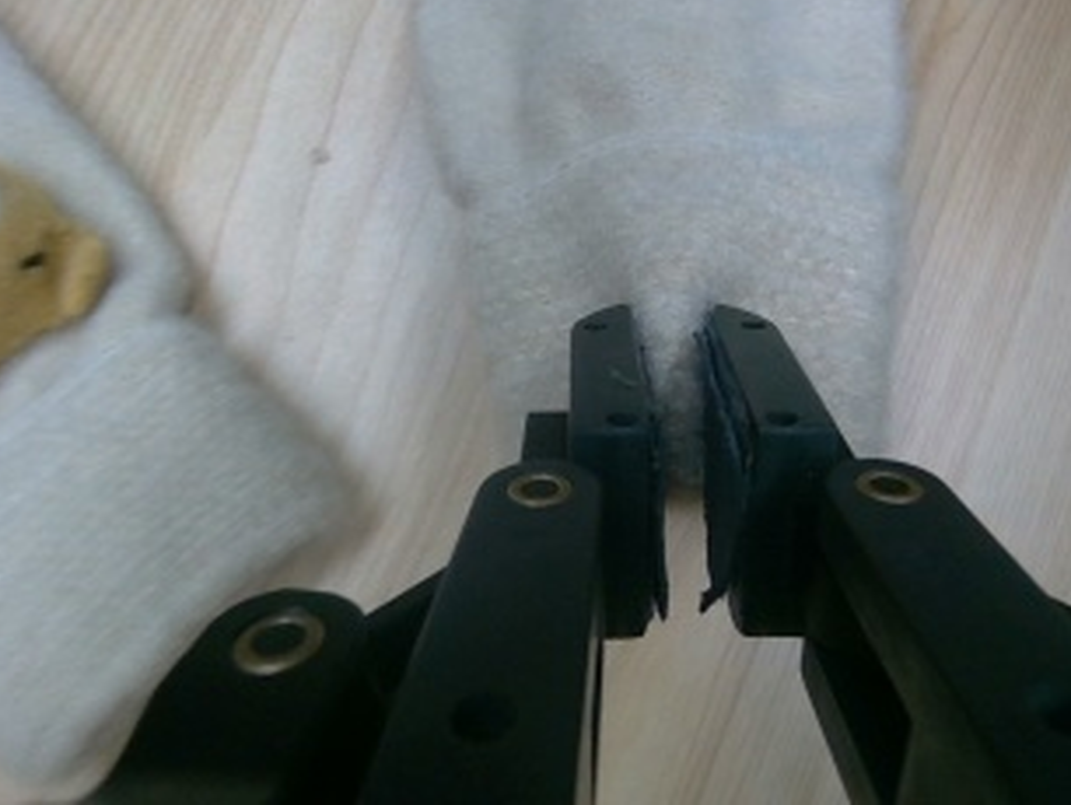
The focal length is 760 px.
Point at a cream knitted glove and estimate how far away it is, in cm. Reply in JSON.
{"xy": [663, 103], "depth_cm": 13.3}
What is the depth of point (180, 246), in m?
0.160
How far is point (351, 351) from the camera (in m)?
0.157
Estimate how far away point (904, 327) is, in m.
0.160
